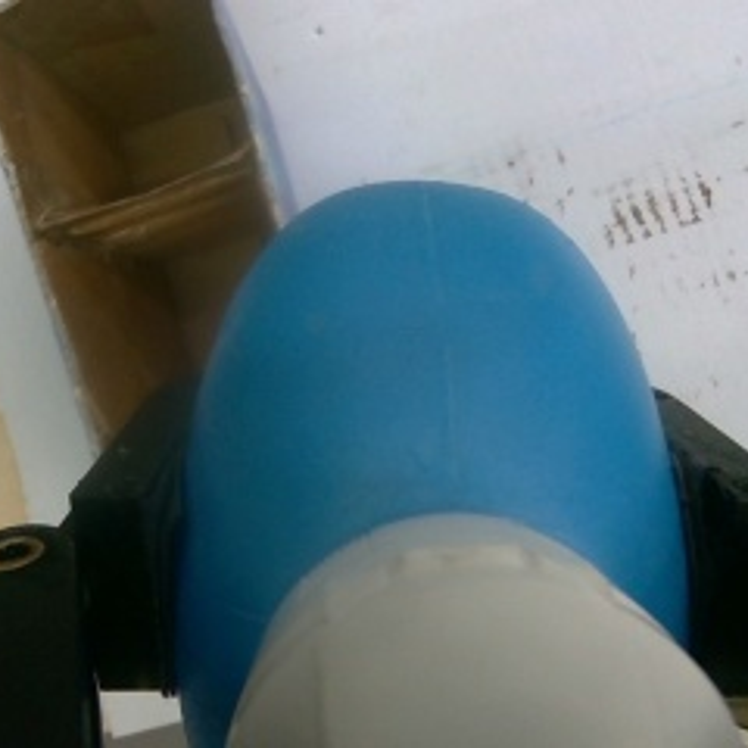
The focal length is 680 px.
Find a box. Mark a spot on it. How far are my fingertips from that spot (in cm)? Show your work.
Where the fingertips would meet: pixel (395, 419), depth ≈ 11.4 cm
Box: pixel (119, 123), depth ≈ 42.2 cm
Forward = object depth − fingertip depth = 42.2 − 11.4 = 30.8 cm
Right of the fingertips ≈ -14.6 cm
Down from the fingertips ≈ -16.5 cm
Total distance = √(forward² + right² + down²) = √(30.8² + (-14.6)² + (-16.5)²) = 37.9 cm
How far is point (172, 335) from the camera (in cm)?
41.7
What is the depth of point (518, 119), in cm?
43.1
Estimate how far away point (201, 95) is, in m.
0.417
